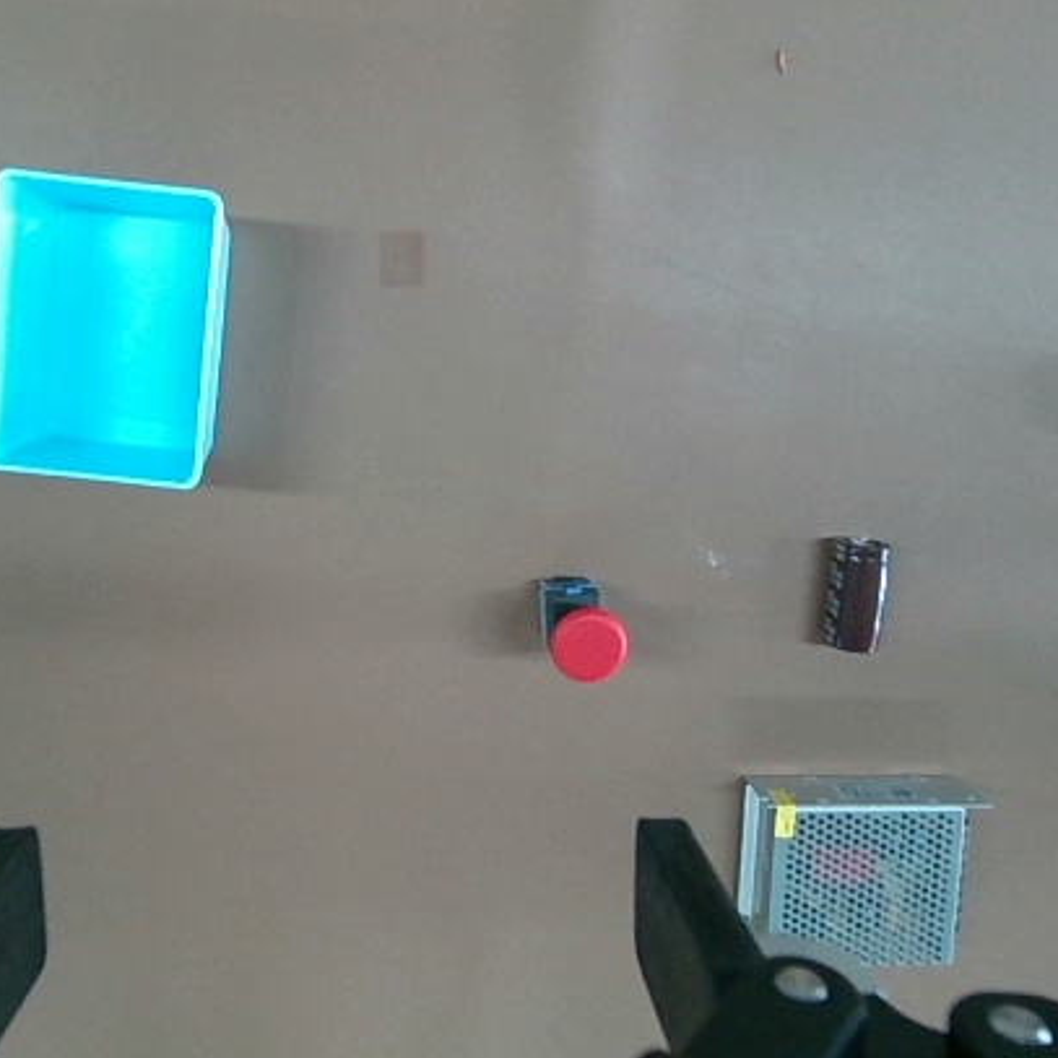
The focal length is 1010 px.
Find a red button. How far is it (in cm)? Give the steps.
Pixel: (588, 638)
Opposite edges: (549, 645), (627, 645)
Size in the image = 627 - 549 = 78 px
Actual size: about 3.9 cm
Depth = focal length * actual size / size in the image = 1010 * 3.9 / 78 = 50.5 cm
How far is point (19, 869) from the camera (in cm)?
14.1
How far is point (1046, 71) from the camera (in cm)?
54.3
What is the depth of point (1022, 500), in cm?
57.5
